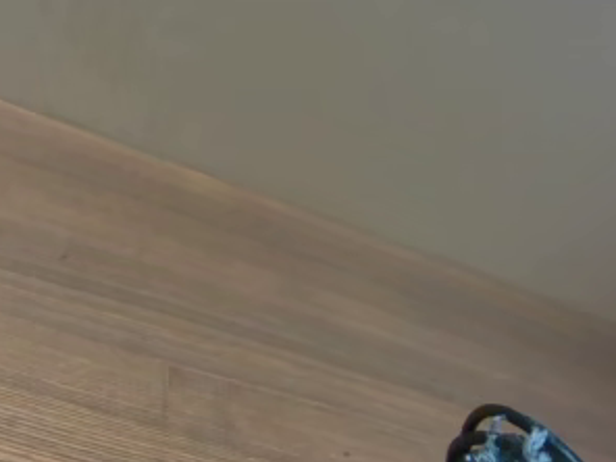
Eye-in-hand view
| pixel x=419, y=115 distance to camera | 0.641 m |
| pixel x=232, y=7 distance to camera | 0.561 m |
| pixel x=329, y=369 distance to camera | 0.455 m |
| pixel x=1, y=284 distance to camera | 0.358 m |
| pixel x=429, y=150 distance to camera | 0.661 m |
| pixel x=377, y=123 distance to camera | 0.637 m |
